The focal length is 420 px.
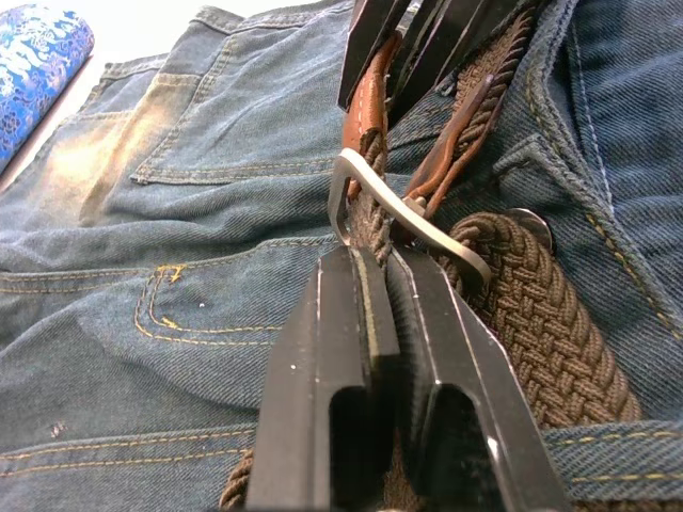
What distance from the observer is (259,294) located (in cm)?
14.7

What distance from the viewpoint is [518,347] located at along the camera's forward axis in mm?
83

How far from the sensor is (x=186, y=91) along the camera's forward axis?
0.291m

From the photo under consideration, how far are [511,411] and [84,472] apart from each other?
0.160 metres

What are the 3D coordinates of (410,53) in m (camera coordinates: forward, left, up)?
(0.115, -0.019, 0.055)

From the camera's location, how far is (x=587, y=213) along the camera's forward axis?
9.6 centimetres

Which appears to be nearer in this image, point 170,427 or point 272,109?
point 170,427

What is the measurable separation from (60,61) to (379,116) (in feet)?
1.729

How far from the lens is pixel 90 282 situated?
0.657 feet

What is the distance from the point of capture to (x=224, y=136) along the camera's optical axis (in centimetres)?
24.1

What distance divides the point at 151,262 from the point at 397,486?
15.7cm

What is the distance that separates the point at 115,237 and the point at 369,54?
15.1 cm

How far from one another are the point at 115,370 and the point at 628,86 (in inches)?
7.96

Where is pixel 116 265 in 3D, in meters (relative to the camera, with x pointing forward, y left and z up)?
(0.198, 0.105, -0.005)

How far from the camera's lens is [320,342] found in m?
0.060

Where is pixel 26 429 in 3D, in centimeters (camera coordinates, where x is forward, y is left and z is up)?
(17.2, 13.0, -7.2)

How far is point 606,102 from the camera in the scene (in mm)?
122

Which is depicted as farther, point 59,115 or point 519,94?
point 59,115

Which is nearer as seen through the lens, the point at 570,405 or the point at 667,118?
the point at 570,405

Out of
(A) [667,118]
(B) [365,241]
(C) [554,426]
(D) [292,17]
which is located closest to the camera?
(C) [554,426]

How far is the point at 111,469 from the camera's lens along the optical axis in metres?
0.146

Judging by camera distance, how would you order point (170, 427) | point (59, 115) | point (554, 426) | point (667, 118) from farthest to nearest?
point (59, 115) → point (170, 427) → point (667, 118) → point (554, 426)
